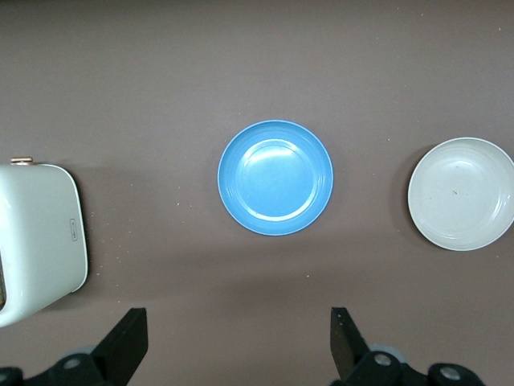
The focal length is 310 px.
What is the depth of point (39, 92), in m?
0.550
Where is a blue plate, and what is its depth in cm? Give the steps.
Position in the image: (275, 174)
Edge pixels: (275, 120), (275, 235)
Size in pixels = 235 − 120 = 115 px
True size ≈ 19.8 cm
Depth = focal length × true size ÷ size in pixels = 310 × 19.8 ÷ 115 = 53.4 cm
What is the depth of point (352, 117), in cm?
55.1
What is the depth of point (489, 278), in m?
0.568
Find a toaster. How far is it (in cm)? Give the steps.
Position in the image: (43, 253)
Edge pixels: (43, 164), (43, 307)
Size in pixels = 307 − 164 = 143 px
True size ≈ 22.4 cm
Depth = focal length × true size ÷ size in pixels = 310 × 22.4 ÷ 143 = 48.6 cm
